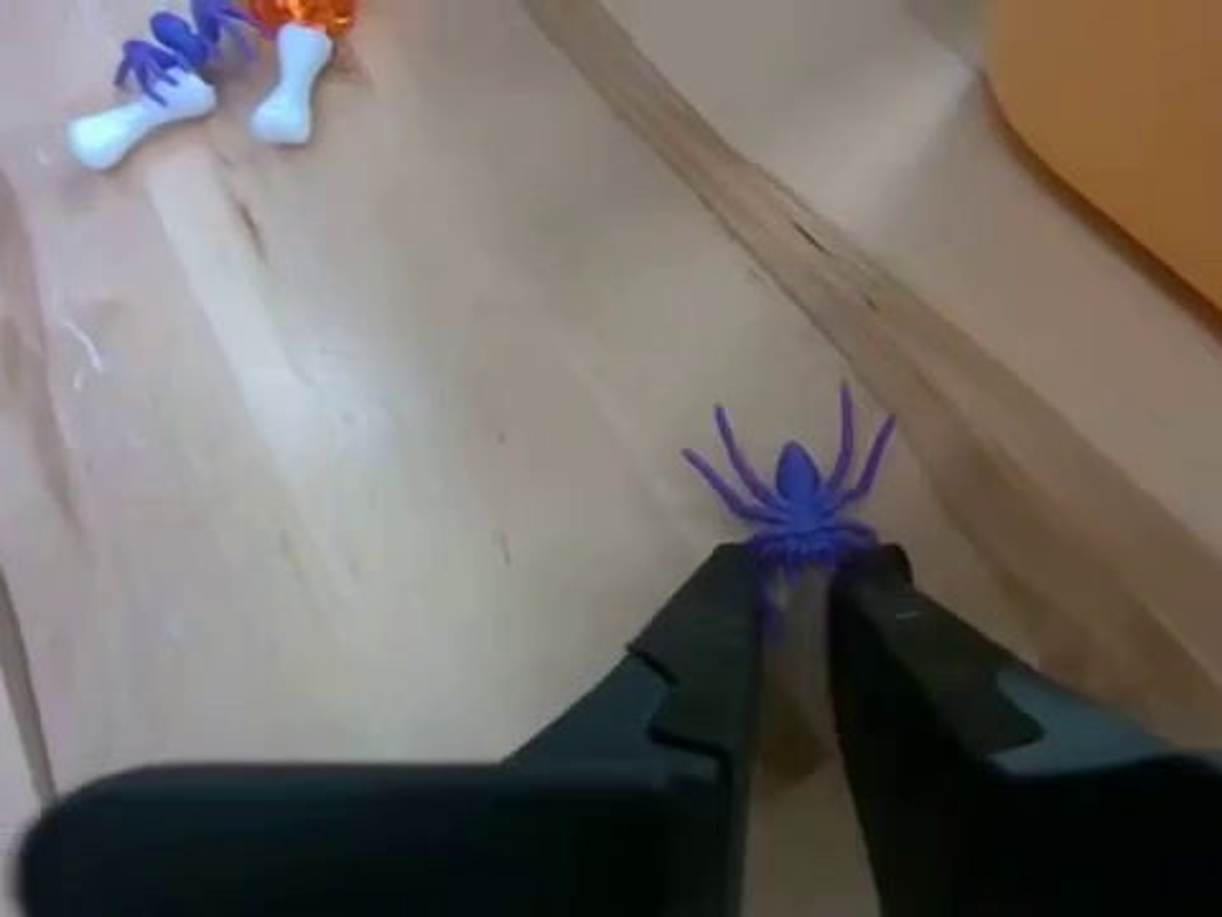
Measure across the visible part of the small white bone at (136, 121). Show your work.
Physical size: about 2.6 cm
Edges: (72, 153), (209, 86)
Size in pixels = sqrt((209 - 72)^2 + (153 - 86)^2) = 153 px
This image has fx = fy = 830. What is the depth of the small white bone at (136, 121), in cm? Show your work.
Distance from the camera = focal length * physical size / size in pixels = 830 * 2.6 / 153 = 14.1 cm
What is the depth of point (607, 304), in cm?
13.1
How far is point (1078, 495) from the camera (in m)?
0.116
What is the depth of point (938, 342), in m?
0.126
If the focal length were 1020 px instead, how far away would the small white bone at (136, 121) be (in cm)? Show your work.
Distance from the camera = focal length * physical size / size in pixels = 1020 * 2.6 / 153 = 17.3 cm
